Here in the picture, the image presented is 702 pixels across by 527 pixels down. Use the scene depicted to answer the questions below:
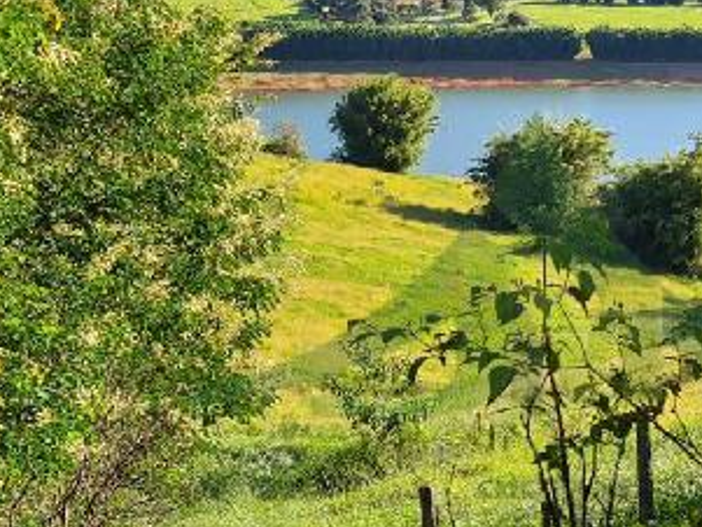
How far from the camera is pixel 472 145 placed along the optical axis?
221ft

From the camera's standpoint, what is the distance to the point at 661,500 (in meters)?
11.9

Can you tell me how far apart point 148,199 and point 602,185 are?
2882 cm

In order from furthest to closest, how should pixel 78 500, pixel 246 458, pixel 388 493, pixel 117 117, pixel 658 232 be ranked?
pixel 658 232 → pixel 246 458 → pixel 388 493 → pixel 117 117 → pixel 78 500

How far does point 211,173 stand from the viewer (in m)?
14.6

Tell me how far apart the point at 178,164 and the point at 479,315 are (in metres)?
11.8

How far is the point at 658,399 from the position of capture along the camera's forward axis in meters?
2.69

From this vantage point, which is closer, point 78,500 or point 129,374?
point 78,500

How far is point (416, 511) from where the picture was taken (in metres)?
15.9

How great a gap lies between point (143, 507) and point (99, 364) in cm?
131

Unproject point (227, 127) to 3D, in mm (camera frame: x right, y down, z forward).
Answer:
(-2312, -2627, 22901)

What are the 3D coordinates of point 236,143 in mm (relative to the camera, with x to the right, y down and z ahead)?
(-2104, -2280, 22551)

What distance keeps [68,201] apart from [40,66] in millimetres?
3952

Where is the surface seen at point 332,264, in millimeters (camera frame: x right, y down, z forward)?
(-563, 49, 40685)

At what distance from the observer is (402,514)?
16.1 meters

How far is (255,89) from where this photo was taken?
36.0 meters

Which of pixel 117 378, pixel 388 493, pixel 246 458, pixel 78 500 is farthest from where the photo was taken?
pixel 246 458

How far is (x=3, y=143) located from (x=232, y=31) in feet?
47.2

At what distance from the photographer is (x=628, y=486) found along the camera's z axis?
12846 mm

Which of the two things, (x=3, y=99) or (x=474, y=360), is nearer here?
(x=474, y=360)

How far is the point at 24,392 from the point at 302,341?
26.9m

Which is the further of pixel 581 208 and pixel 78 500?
pixel 78 500

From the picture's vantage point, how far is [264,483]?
22.0m
